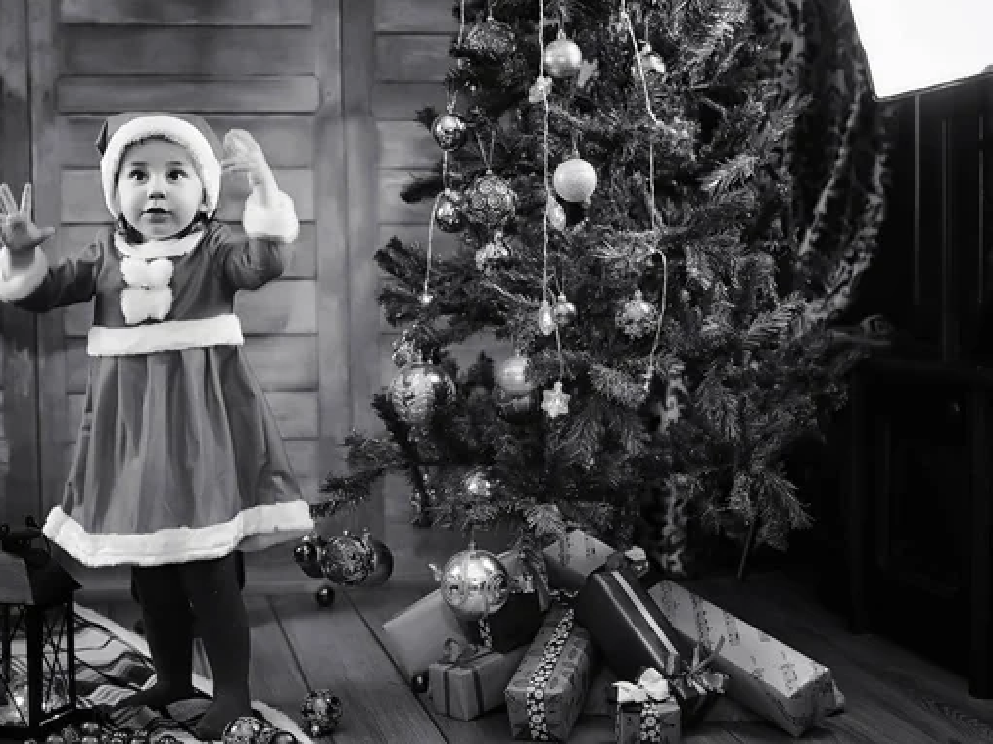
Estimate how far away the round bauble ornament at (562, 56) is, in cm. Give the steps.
Opposite edges: (562, 33), (562, 79)
True span ≈ 7.5 cm
Apparent span = 79 - 33 = 46 px
Focal length ≈ 1320 px
Depth = focal length * true span / apparent span = 1320 * 7.5 / 46 = 215.2 cm
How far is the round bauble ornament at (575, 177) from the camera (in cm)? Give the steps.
Opposite edges: (575, 156), (575, 203)
True span ≈ 7.5 cm
Apparent span = 203 - 156 = 47 px
Depth = focal length * true span / apparent span = 1320 * 7.5 / 47 = 210.6 cm
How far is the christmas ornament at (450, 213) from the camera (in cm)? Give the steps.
Opposite edges: (448, 188), (448, 232)
True span ≈ 7.8 cm
Apparent span = 232 - 188 = 44 px
Depth = focal length * true span / apparent span = 1320 * 7.8 / 44 = 234.0 cm
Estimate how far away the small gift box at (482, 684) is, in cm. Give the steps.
Opposite edges: (427, 668), (526, 649)
True span ≈ 17.1 cm
Apparent span = sqrt((526 - 427)^2 + (668 - 649)^2) = 101 px
Depth = focal length * true span / apparent span = 1320 * 17.1 / 101 = 223.5 cm
